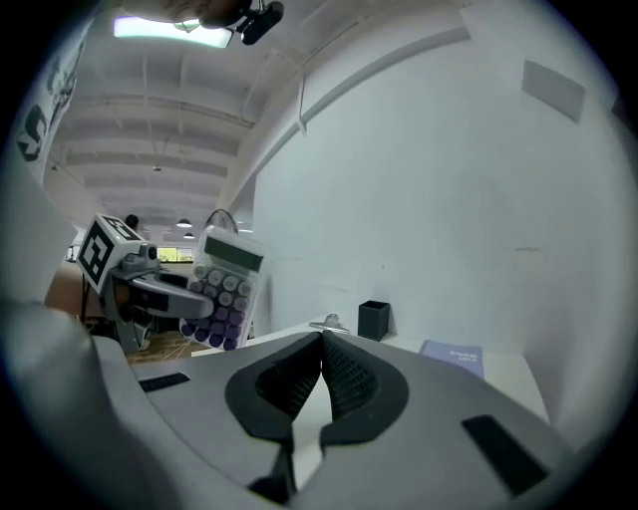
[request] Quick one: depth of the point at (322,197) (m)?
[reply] Roughly 0.850 m.
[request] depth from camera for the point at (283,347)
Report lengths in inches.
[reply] Roughly 3.3 in.
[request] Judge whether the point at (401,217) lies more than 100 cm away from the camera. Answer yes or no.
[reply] No.
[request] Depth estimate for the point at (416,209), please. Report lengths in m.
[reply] Roughly 0.480 m.
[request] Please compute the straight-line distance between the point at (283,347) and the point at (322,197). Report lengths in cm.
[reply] Roughly 86.1 cm.
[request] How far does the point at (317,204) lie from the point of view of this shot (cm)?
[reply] Roughly 88.0 cm.
